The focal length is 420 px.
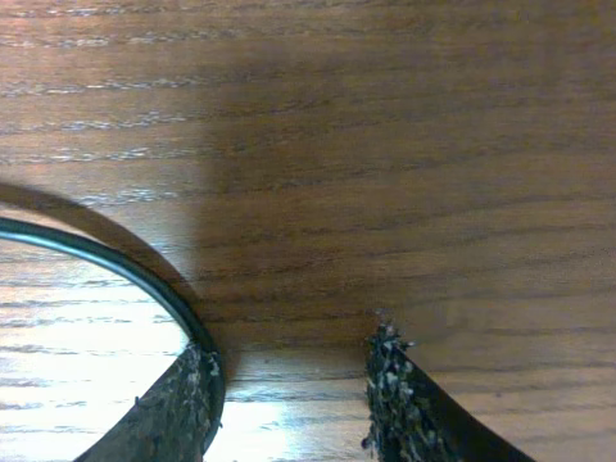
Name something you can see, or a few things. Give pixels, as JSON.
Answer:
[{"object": "black cable", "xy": [64, 240]}]

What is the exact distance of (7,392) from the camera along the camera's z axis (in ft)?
0.30

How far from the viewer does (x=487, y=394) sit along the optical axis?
0.11 m

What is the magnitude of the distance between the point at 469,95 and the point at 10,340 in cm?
11.7

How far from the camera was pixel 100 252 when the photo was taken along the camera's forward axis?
8.8cm

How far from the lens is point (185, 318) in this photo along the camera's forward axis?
9.2 centimetres

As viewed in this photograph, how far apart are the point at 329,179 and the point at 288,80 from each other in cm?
2.3

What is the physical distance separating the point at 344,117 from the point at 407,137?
0.58 inches

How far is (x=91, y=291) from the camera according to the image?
3.57 inches

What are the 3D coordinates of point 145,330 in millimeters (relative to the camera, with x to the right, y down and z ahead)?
(-38, 23, 94)

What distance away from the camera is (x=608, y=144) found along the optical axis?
99 millimetres

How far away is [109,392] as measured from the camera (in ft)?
0.31

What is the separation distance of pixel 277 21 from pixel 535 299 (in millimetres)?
88

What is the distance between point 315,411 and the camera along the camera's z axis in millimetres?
104

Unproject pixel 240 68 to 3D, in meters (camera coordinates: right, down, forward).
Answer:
(-0.014, -0.034, 0.086)
